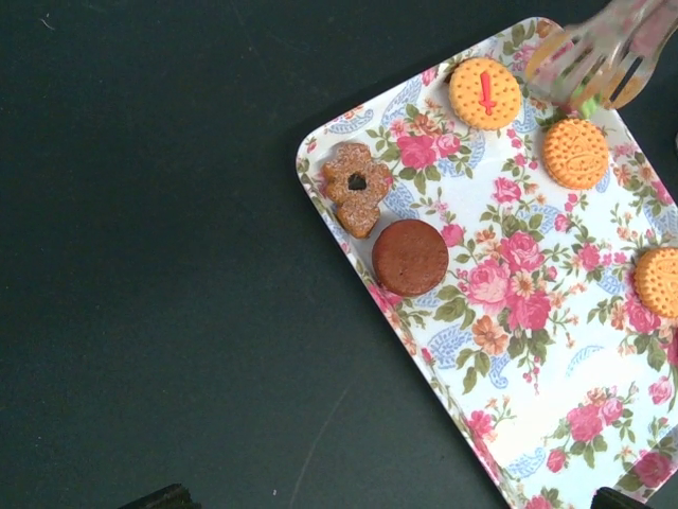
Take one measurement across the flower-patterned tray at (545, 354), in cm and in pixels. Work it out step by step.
Physical size ≈ 29.6 cm
Edges: (413, 78), (668, 476)
Size in the image = √((668 − 413)² + (476 − 78)²) = 473 px
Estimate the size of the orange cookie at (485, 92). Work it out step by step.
Physical size ≈ 4.7 cm
Edges: (485, 58), (485, 129)
Size in the image = 129 − 58 = 71 px
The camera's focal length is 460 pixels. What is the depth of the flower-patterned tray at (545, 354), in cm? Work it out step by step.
Depth = focal length × physical size / size in the image = 460 × 29.6 / 473 = 28.8 cm
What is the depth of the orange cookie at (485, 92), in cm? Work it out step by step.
Depth = focal length × physical size / size in the image = 460 × 4.7 / 71 = 30.5 cm
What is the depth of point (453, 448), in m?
0.273
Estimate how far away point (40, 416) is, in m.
0.227
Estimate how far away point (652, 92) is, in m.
0.346
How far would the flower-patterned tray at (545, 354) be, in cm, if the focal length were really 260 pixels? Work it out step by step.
Depth = focal length × physical size / size in the image = 260 × 29.6 / 473 = 16.3 cm
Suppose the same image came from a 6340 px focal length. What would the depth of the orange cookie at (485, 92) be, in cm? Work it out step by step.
Depth = focal length × physical size / size in the image = 6340 × 4.7 / 71 = 419.7 cm
